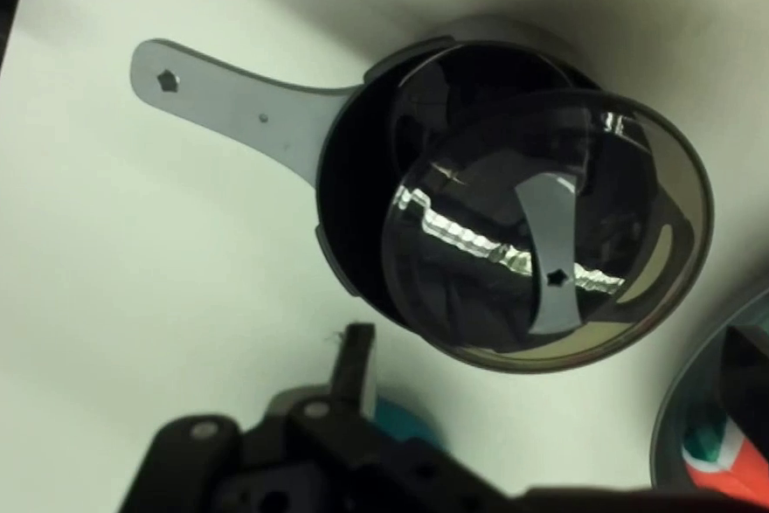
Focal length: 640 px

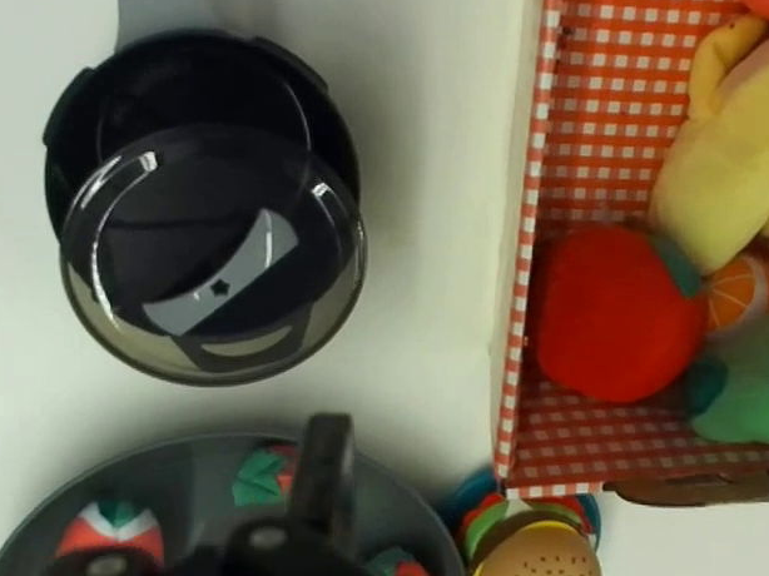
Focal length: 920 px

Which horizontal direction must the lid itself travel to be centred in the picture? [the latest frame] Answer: Right.
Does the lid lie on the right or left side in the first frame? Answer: Right.
